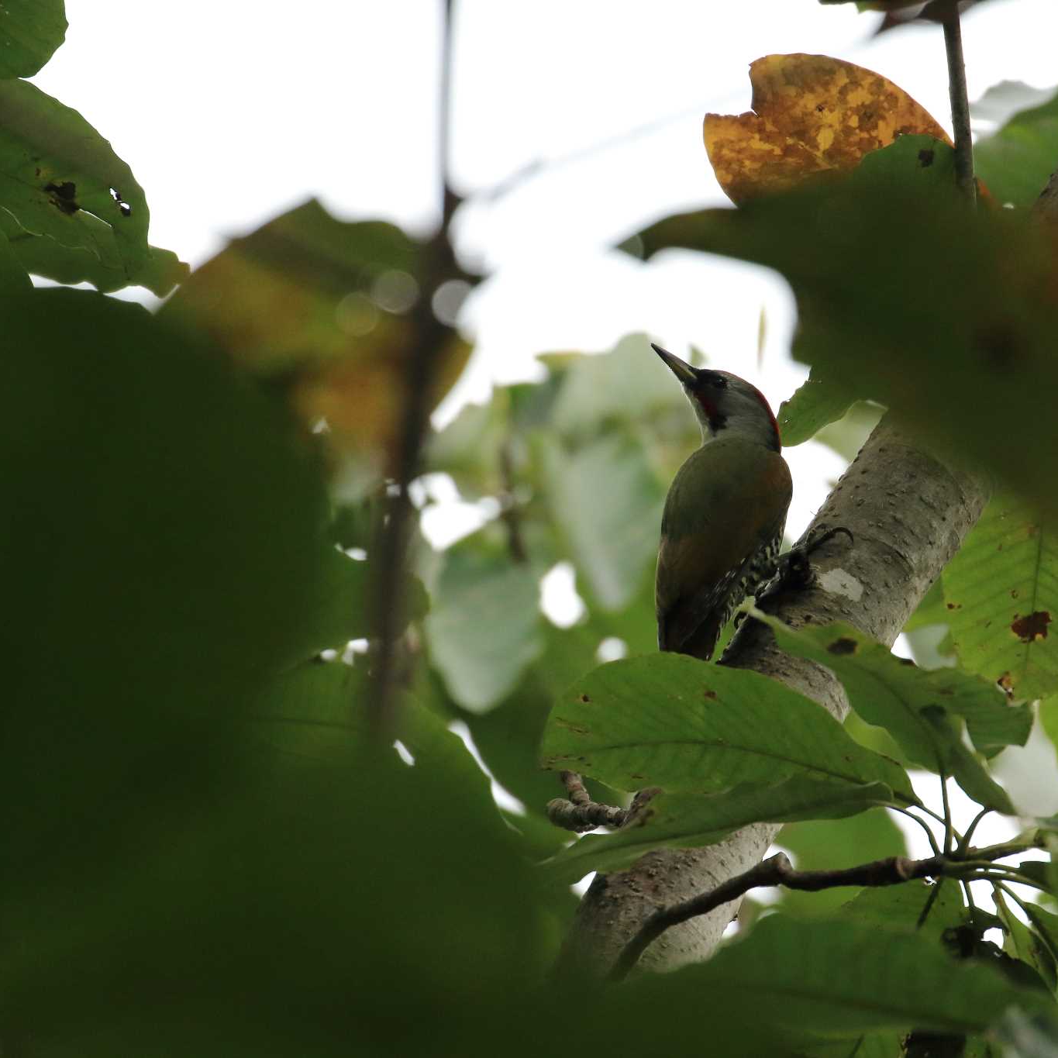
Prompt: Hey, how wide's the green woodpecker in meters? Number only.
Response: 0.09

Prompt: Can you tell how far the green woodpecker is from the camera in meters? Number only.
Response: 1.43

